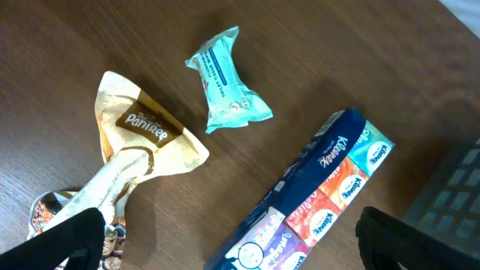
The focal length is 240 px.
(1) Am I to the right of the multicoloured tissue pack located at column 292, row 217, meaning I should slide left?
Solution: no
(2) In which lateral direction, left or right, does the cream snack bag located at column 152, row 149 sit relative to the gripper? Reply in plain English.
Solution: Left.
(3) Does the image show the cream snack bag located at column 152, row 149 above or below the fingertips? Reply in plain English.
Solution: The cream snack bag located at column 152, row 149 appears above the fingertips in the image.
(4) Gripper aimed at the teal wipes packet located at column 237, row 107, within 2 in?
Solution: yes
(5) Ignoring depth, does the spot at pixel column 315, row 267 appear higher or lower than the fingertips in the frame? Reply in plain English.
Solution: In the frame, the spot at pixel column 315, row 267 appears lower than the fingertips.
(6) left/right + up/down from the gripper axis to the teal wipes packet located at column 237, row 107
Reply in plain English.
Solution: It's 0.1 in to the left and 0.9 in down.
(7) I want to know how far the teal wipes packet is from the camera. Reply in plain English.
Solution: 11.2 in or so.
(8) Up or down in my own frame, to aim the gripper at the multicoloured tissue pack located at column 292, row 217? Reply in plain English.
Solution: Go down.
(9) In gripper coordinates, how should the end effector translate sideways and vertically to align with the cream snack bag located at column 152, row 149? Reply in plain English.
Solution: The in-plane displacement from the gripper axis to the cream snack bag located at column 152, row 149 amounts to 3.8 in to the left and 2.4 in down.
